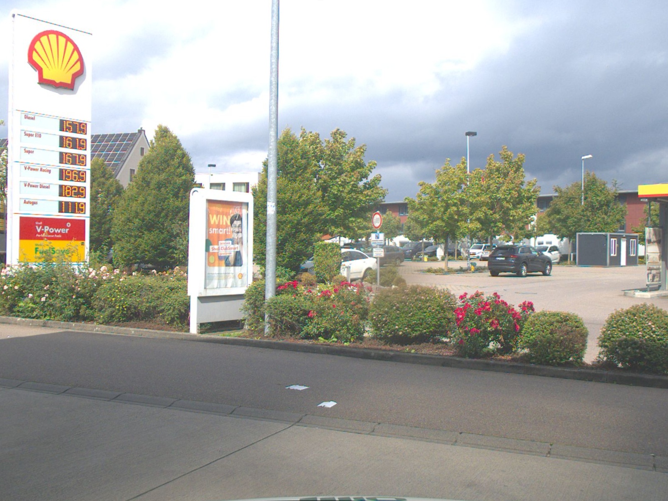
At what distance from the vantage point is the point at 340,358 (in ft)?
32.4

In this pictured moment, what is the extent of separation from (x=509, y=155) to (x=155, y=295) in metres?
33.1

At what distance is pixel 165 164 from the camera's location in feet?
107

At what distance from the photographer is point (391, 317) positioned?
1034 centimetres

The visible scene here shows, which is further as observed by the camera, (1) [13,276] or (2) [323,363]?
(1) [13,276]

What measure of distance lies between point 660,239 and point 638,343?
18.0 meters

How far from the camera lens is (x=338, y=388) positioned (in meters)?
7.71

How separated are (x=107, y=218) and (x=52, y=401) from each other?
3168 cm

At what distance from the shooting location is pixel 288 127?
89.6 feet

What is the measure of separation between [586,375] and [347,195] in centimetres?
2266

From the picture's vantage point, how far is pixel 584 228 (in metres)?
52.4

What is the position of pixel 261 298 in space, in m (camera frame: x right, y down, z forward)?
(-1.35, 0.86, 12.53)

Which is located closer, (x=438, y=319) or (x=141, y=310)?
(x=438, y=319)

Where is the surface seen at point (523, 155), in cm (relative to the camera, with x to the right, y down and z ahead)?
(1205, -579, 4317)

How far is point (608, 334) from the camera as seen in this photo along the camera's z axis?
344 inches

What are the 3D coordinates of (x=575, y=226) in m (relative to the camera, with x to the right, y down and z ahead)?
(18.19, -1.71, 51.26)

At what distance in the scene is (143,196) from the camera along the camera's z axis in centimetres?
3261

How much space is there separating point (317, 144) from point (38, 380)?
78.6 ft

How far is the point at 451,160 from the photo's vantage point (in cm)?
3889

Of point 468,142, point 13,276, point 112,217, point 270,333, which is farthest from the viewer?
point 468,142

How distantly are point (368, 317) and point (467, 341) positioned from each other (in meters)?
2.24

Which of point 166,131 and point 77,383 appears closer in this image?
point 77,383

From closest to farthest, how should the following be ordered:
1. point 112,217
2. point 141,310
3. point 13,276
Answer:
point 141,310 < point 13,276 < point 112,217
